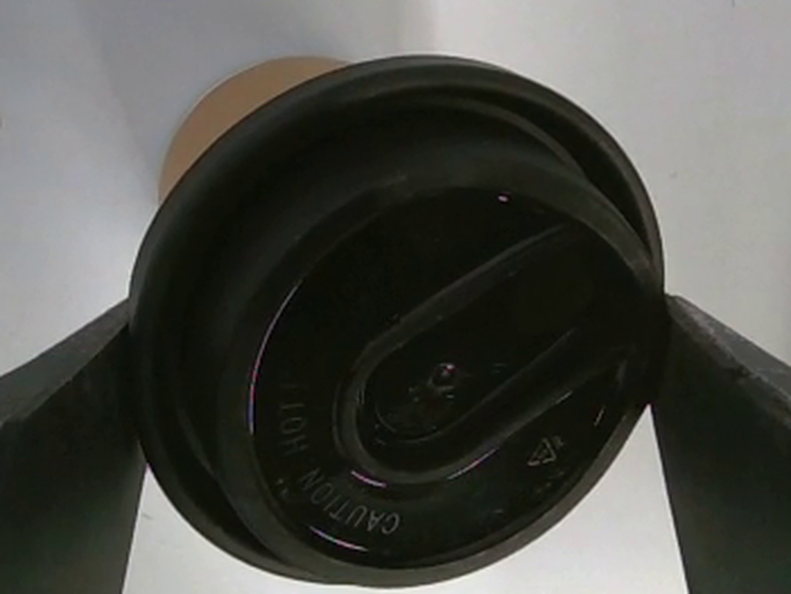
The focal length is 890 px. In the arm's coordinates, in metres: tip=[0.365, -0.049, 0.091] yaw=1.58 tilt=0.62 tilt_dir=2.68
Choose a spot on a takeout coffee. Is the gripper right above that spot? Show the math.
Takeout coffee: at (398, 321)
Going straight down, the gripper lands at: (405, 317)
Offset right in the image ≈ -0.009 m
Offset up in the image ≈ 0.012 m
Image right, in the arm's axes = (cos(yaw), sin(yaw)) = (cos(1.58), sin(1.58)) = (-0.009, 1.000)
Image up, in the arm's axes = (-sin(yaw), cos(yaw)) = (-1.000, -0.009)
Move = offset right × image right + offset up × image up = -0.009 × (-0.009, 1.000) + 0.012 × (-1.000, -0.009) = (-0.012, -0.009) m
Target = tip + move = (0.365, -0.049) + (-0.012, -0.009) = (0.353, -0.058) m
Length of the move = √((-0.012)² + (-0.009)²) = 0.015 m
Lined up (within 0.02 m)? 0.015 < 0.02, so yes
